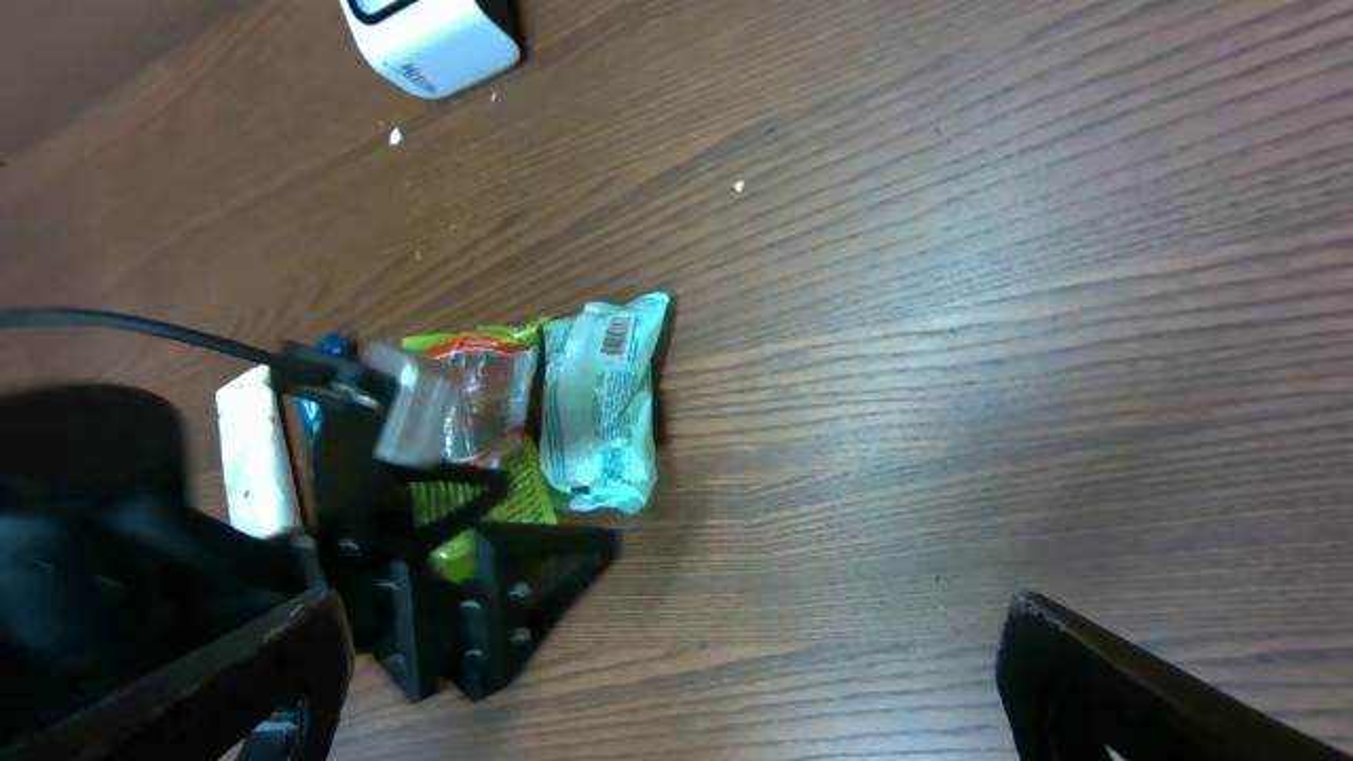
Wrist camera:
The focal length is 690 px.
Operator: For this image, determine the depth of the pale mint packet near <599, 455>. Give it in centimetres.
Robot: 37.9 centimetres
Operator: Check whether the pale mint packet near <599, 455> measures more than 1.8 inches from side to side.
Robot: yes
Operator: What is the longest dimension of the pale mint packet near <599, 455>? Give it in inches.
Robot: 4.5 inches
